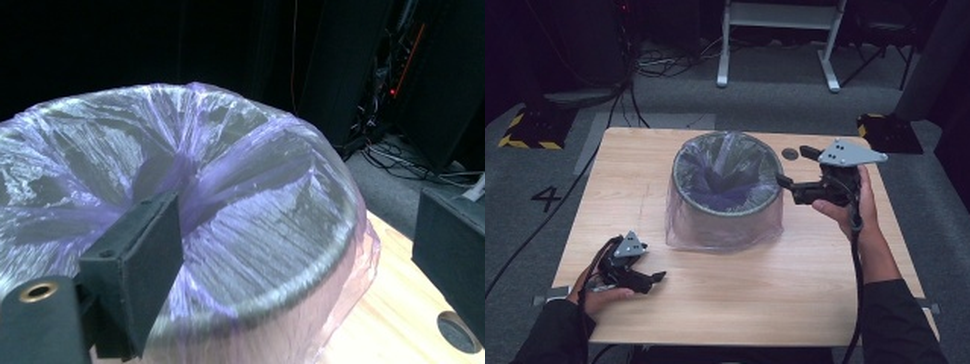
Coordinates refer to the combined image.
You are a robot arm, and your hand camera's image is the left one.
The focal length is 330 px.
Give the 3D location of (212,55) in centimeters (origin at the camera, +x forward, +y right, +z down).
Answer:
(153.0, -13.3, -58.3)

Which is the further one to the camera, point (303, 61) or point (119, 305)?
point (303, 61)

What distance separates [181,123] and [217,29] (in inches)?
53.52

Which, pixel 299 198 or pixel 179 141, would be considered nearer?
pixel 299 198

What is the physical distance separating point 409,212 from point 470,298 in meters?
1.61

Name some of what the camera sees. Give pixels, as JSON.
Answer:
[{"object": "purple-tinted clear bag", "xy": [178, 173]}]

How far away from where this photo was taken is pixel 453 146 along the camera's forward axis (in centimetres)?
147.2

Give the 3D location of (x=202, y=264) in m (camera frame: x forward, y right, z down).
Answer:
(0.128, -0.015, 0.032)

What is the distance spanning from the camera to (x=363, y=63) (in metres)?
1.41

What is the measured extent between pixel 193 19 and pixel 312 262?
1.48 meters

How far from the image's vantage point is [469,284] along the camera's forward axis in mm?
72

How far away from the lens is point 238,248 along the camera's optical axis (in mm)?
142

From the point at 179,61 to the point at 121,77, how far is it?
259 mm

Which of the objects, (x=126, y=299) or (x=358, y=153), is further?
(x=358, y=153)

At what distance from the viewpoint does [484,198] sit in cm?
164.6

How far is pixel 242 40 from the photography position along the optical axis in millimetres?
1531

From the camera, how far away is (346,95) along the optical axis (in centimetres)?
151.7

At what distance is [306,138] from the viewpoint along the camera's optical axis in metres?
0.23
